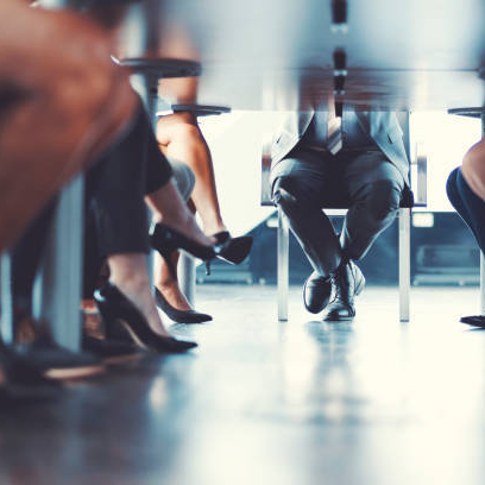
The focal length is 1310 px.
camera to the spot at pixel (x=124, y=163) distance pls
In m, please. 2.55 m.
Compare the depth of the black dress shoe @ (x=61, y=360) and the leather dress shoe @ (x=345, y=291). Which is farther? The leather dress shoe.
Measure how far the leather dress shoe @ (x=345, y=291) and the black dress shoe @ (x=61, y=360) are from each other. In m, please. 1.37 m.
Distance between the spot at pixel (x=193, y=2) and the spot at pixel (x=124, y=163) please
In m, please. 0.35 m.
Compare the depth of the spot at pixel (x=281, y=190) and the spot at pixel (x=38, y=84). Which is farther? The spot at pixel (x=281, y=190).
Give me the range from the camera to the spot at pixel (x=193, y=2). In m, please. 2.41 m.
